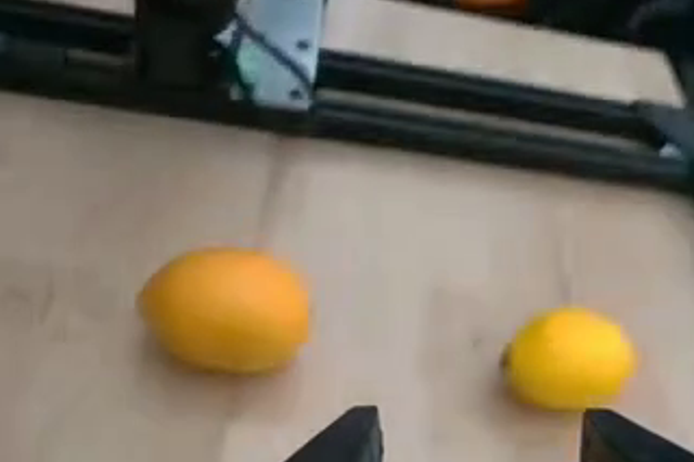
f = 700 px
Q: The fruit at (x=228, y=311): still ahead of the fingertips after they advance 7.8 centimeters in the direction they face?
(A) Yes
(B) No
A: (A)
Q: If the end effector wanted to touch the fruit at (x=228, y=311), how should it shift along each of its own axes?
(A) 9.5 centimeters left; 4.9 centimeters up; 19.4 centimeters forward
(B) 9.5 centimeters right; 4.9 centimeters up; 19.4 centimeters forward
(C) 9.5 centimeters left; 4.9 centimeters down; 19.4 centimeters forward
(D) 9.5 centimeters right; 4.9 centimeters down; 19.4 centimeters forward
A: (C)
